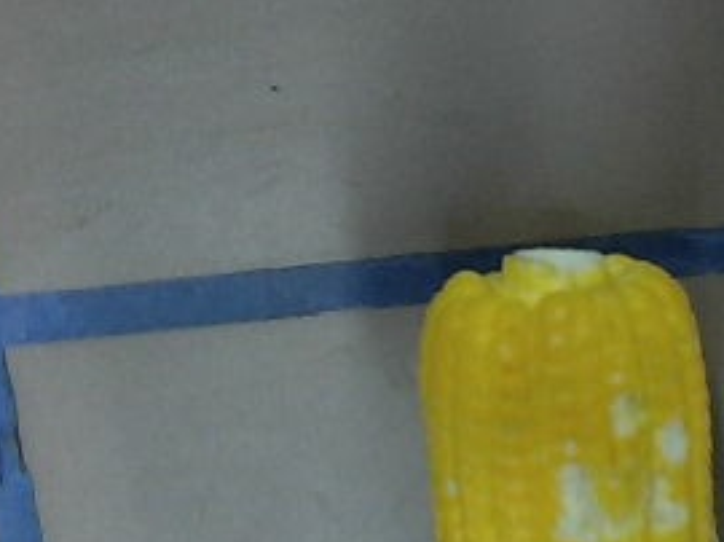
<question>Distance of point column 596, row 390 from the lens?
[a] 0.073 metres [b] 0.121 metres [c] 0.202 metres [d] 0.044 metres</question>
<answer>c</answer>
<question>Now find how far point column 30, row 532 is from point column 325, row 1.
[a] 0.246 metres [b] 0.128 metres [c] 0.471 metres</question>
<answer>b</answer>
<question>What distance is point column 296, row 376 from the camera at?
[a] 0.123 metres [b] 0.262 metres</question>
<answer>b</answer>
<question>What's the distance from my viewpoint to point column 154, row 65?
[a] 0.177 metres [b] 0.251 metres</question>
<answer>b</answer>
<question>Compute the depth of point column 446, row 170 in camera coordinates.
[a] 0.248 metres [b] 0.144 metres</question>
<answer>a</answer>
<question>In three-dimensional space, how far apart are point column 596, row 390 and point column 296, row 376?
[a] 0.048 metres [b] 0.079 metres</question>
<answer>b</answer>
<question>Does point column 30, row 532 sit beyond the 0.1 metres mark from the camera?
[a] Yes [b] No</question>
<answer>a</answer>
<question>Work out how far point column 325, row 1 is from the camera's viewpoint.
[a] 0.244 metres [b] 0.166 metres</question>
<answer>a</answer>
